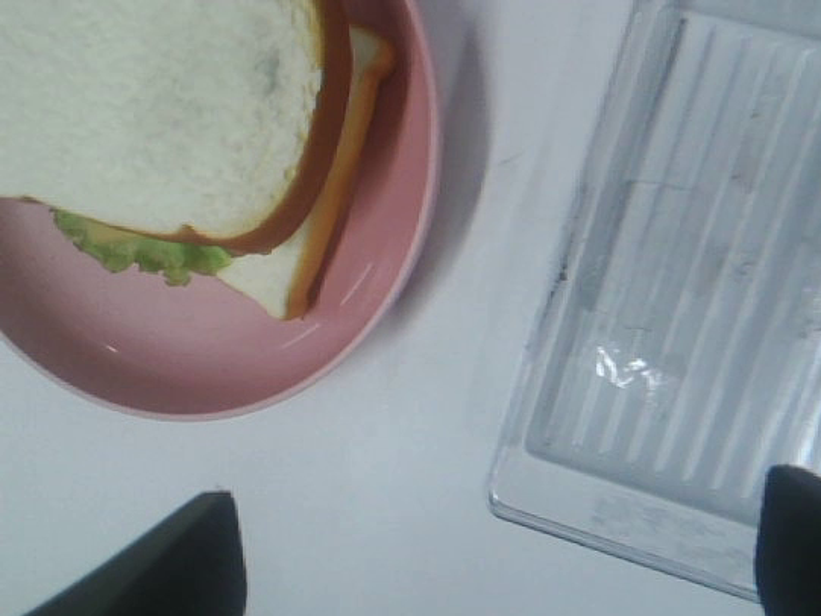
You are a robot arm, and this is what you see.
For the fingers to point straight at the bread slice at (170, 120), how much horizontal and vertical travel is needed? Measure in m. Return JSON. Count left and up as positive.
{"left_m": 0.097, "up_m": 0.050}
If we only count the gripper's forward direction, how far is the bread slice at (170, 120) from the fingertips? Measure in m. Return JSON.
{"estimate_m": 0.153}
